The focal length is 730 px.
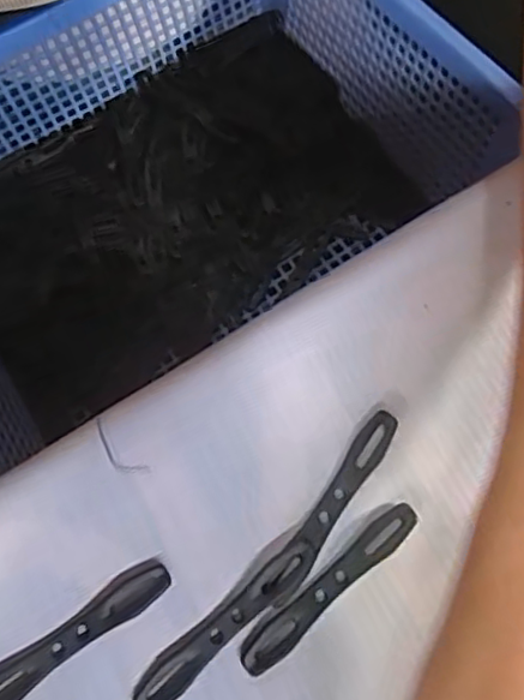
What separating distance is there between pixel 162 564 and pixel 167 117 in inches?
10.99

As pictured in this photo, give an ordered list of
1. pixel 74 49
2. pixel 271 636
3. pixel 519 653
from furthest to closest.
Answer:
1. pixel 74 49
2. pixel 271 636
3. pixel 519 653

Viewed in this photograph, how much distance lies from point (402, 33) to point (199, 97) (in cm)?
12.9

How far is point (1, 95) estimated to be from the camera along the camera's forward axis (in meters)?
0.391

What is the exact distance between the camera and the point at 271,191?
0.416 m

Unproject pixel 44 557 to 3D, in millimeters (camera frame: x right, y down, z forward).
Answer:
(-68, 64, 239)

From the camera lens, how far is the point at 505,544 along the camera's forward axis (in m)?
0.176

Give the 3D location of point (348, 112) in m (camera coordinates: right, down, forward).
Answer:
(0.054, -0.147, 0.439)

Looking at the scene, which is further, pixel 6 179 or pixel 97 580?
pixel 6 179

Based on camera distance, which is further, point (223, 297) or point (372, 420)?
point (223, 297)

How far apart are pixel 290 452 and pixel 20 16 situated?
0.901 ft

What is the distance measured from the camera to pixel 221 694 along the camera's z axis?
0.778 feet

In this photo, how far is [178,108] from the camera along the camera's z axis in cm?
42.7

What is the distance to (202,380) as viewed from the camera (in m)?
0.249

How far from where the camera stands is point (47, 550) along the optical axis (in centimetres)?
24.0

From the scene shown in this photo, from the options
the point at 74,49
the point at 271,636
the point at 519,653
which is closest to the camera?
the point at 519,653

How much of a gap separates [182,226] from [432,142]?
0.148 m

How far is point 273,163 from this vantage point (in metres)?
0.420

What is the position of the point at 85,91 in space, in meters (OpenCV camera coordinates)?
(-0.105, -0.153, 0.416)

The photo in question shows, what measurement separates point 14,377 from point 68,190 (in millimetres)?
110

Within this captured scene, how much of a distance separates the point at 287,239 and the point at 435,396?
0.608 feet

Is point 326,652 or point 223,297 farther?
point 223,297

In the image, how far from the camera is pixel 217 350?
25.3 cm
